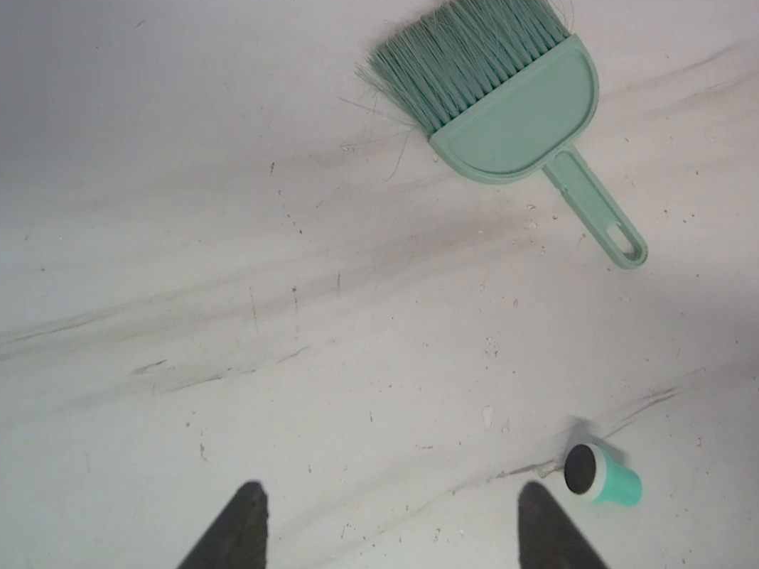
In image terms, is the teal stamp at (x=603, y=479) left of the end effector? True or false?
false
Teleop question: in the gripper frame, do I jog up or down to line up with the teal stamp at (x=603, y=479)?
In the gripper's own frame, pointing straight at the teal stamp at (x=603, y=479) requires the gripper to move down.
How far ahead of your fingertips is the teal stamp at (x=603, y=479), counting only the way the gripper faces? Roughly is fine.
Depth-wise, along the approach, the teal stamp at (x=603, y=479) lies in front of the fingers by 4 in.
